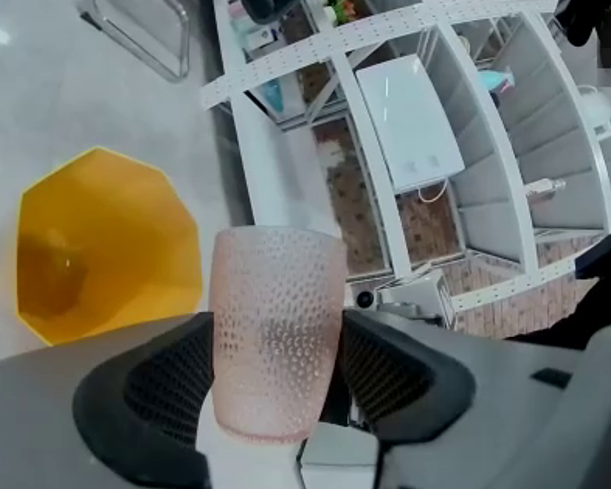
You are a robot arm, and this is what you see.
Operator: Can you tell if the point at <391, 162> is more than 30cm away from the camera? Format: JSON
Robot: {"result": true}
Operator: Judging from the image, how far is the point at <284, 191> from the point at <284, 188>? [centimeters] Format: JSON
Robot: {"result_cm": 1.9}
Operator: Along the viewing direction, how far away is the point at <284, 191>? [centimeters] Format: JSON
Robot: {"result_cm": 107.3}
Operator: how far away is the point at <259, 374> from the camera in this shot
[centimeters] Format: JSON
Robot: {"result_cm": 9.7}
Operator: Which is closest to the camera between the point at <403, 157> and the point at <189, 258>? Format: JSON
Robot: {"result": "point at <189, 258>"}
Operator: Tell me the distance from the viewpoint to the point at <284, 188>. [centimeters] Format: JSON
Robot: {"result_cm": 108.1}
